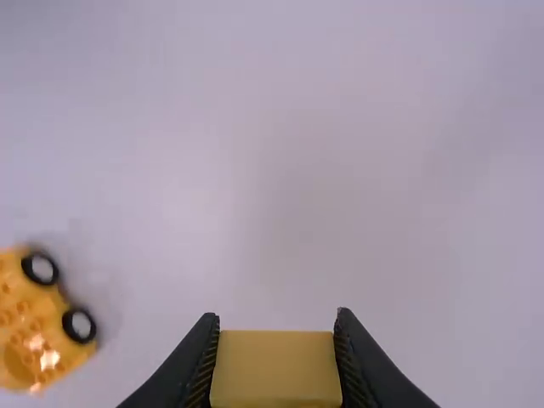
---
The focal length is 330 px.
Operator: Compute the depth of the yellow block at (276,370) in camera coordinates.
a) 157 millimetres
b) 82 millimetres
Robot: b
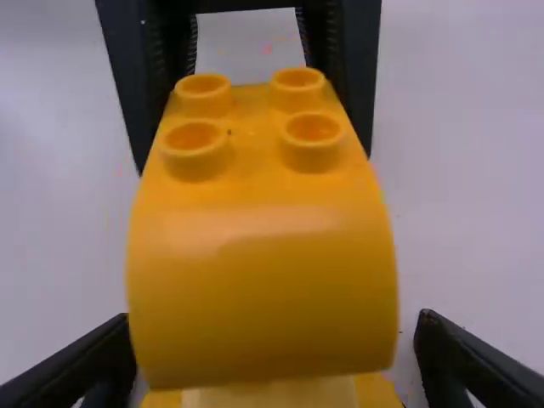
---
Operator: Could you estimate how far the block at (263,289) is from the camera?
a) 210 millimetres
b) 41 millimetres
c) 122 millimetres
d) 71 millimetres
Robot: b
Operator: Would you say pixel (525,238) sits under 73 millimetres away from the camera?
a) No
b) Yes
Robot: a
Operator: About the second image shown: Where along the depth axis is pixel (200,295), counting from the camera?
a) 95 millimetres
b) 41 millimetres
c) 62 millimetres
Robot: b
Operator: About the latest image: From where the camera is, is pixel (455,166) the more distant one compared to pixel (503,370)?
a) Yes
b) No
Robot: a
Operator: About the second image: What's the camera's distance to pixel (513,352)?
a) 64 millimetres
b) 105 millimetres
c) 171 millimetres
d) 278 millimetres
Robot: b
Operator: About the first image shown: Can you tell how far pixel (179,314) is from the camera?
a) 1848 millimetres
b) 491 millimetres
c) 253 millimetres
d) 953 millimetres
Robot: c
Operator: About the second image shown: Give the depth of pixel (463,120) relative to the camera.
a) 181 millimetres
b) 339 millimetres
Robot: a
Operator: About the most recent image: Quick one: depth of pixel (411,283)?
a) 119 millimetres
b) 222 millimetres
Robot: a
